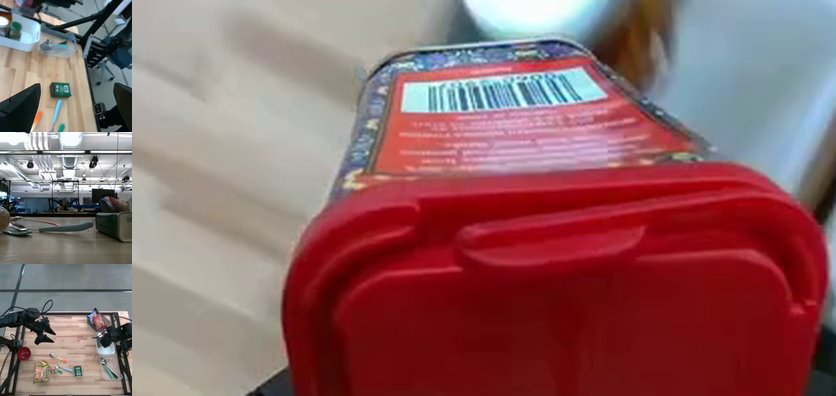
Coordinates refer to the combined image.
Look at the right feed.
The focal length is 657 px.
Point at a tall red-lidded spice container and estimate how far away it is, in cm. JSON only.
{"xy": [537, 274], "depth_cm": 5.5}
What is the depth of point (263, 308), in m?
0.315
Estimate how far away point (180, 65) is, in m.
0.302
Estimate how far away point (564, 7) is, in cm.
18.8
